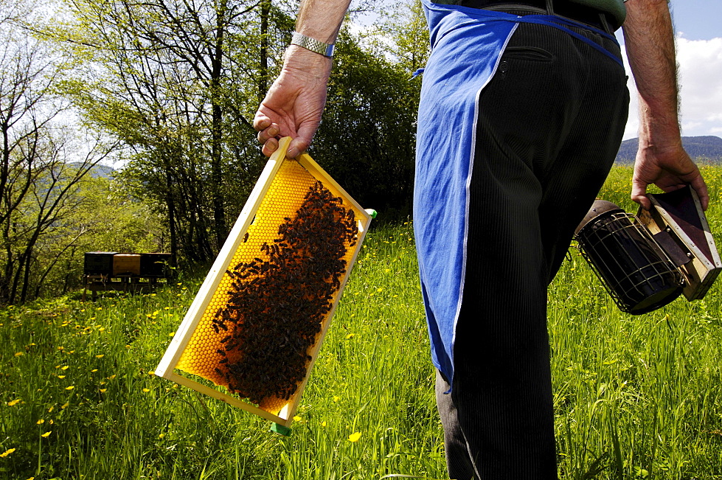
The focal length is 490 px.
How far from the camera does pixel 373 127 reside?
13.4 meters

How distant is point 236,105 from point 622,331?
12.5 m

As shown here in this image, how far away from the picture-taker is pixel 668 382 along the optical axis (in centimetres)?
254

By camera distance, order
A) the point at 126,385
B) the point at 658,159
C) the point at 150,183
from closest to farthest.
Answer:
the point at 658,159, the point at 126,385, the point at 150,183

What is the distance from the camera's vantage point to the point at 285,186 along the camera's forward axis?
1997 millimetres

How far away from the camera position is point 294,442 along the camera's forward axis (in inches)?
93.6

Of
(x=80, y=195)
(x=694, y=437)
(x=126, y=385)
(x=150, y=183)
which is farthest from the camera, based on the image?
(x=80, y=195)

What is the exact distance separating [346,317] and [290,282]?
2491 millimetres

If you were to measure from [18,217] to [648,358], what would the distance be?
21.9 metres

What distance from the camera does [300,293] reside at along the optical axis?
1.94m

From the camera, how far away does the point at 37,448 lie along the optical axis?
2.56 metres

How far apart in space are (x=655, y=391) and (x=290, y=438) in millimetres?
1840

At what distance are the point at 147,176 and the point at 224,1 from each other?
5.45 meters

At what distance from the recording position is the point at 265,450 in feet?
7.78

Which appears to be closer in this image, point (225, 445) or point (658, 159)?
point (658, 159)

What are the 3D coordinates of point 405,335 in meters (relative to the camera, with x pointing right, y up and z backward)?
(0.32, -0.69, -3.60)

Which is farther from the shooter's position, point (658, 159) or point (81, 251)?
point (81, 251)

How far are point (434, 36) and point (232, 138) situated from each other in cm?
1278

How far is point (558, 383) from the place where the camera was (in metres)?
2.71

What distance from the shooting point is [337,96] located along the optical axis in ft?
43.1

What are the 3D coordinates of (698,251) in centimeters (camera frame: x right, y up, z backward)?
(125, -4, -183)

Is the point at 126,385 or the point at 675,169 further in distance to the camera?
the point at 126,385

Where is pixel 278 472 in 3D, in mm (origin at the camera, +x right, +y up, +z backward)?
(-366, -1032, -2179)
